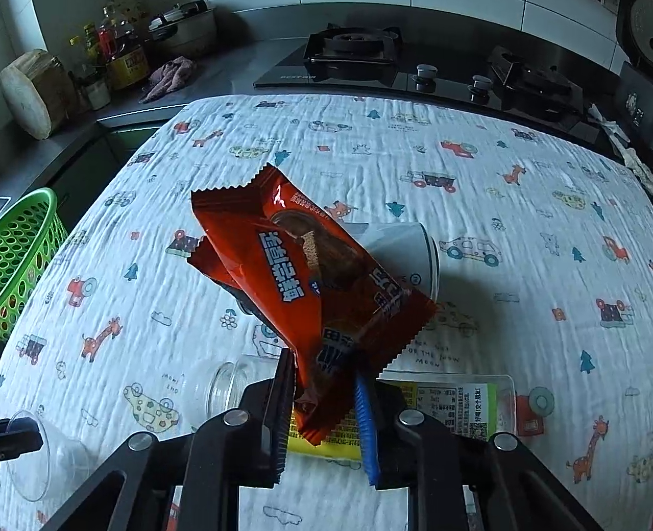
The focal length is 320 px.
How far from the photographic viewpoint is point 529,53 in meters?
0.61

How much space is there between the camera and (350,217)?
0.26 meters

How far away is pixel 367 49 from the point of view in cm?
56.1

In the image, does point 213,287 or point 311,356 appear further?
point 213,287

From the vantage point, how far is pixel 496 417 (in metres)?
0.11

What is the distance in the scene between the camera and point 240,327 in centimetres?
20.7

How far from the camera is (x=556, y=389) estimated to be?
0.16 meters

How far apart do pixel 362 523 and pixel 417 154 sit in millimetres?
333

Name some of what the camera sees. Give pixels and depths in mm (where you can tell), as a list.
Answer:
- wooden block (32, 92)
- gas stove (351, 53): 575 mm
- orange snack wrapper (300, 260): 111 mm

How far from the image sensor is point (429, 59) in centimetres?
60.4

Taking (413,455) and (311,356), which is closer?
(413,455)

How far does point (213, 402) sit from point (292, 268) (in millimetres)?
122

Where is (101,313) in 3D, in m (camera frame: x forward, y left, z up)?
(0.219, 0.194, -0.039)

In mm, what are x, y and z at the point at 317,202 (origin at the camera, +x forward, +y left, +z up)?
(276, 8, 56)

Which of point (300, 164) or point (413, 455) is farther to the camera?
point (300, 164)

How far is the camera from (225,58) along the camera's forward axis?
699 mm

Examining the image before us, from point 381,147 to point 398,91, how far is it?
0.22 metres

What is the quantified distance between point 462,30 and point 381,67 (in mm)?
382
